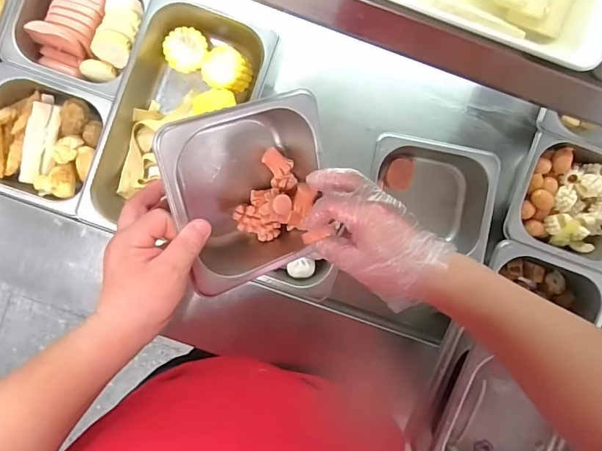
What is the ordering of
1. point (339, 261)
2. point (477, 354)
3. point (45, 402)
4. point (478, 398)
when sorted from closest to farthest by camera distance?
point (45, 402), point (339, 261), point (477, 354), point (478, 398)

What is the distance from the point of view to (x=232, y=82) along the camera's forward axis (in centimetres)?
60.1

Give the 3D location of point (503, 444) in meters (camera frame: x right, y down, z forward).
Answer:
(0.223, 0.239, 0.520)

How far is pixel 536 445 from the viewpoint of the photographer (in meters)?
0.52

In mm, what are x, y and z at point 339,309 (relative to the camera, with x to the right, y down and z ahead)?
(53, 112, 631)

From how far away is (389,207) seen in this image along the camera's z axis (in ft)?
1.26

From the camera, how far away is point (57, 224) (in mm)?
585

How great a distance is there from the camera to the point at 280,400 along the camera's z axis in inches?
15.47

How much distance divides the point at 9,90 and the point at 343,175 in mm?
476

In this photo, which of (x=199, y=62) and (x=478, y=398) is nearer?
(x=478, y=398)

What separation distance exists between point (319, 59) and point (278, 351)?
0.48 meters

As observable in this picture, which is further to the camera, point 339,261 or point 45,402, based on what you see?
point 339,261

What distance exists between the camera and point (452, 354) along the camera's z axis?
0.51 m

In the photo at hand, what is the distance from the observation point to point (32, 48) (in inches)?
23.59

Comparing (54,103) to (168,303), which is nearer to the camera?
(168,303)

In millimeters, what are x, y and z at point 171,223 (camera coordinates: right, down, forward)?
(-114, -4, 397)

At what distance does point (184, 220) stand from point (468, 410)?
14.89 inches

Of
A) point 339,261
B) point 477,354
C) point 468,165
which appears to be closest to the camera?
point 339,261

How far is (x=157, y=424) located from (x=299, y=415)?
111mm

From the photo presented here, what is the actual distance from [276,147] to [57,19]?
37.4 centimetres

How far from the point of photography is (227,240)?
490 millimetres

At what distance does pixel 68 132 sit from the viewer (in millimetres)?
607

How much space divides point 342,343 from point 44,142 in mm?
519
